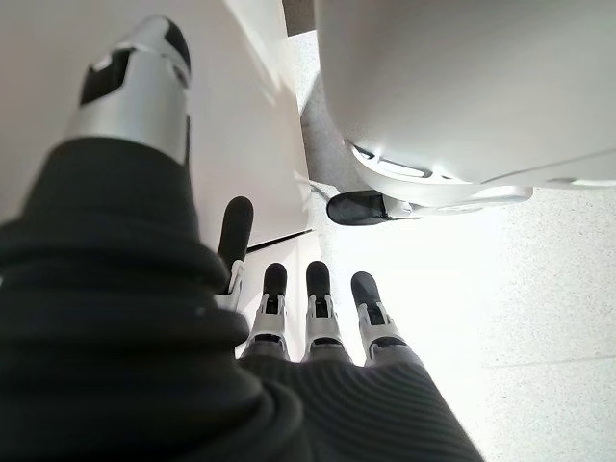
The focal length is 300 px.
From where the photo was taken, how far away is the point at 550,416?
1.731 ft

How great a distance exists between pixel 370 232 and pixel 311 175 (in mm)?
150

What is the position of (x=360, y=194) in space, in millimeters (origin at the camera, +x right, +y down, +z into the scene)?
(130, -34, 536)

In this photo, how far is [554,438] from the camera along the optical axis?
528 millimetres

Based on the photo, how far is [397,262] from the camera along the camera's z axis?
54.9 cm

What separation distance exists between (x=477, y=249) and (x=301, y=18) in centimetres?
50.2

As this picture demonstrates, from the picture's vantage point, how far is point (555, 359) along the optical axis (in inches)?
20.50

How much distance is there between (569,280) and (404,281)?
0.843 ft

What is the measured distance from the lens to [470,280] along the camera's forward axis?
1.754 ft

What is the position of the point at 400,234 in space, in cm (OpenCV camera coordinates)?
(20.5, 3.7, 54.7)

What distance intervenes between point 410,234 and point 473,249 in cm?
10.4

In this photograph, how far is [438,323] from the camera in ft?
1.789

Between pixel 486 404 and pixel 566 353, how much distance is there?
15.7 centimetres

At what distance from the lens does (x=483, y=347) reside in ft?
1.763

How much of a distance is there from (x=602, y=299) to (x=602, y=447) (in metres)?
0.257

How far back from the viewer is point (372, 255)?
55.3 centimetres

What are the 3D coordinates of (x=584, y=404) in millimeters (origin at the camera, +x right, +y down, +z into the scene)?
(499, 320, 517)

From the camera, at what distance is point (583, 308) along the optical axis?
51.0 centimetres
